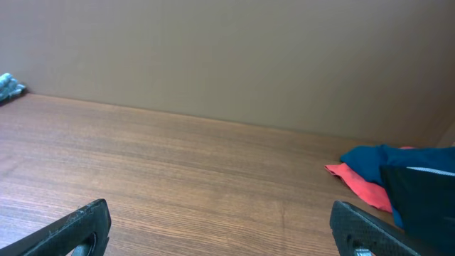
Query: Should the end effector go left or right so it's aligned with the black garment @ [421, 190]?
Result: right
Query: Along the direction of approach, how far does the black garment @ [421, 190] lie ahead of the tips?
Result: about 20.6 cm
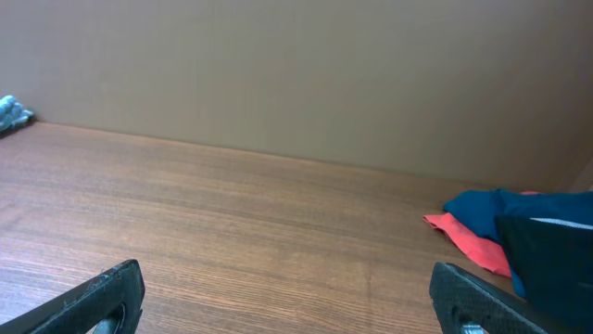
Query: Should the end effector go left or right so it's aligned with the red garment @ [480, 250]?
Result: right
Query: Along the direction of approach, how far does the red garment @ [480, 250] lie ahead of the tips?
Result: about 24.7 cm
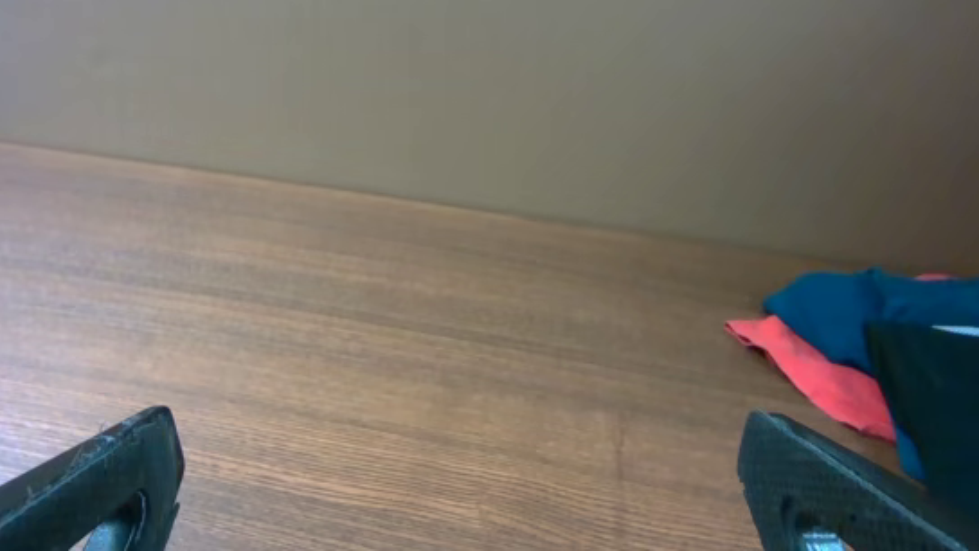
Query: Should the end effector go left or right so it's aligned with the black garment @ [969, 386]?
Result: right
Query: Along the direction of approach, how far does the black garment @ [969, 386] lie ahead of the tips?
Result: about 20.6 cm
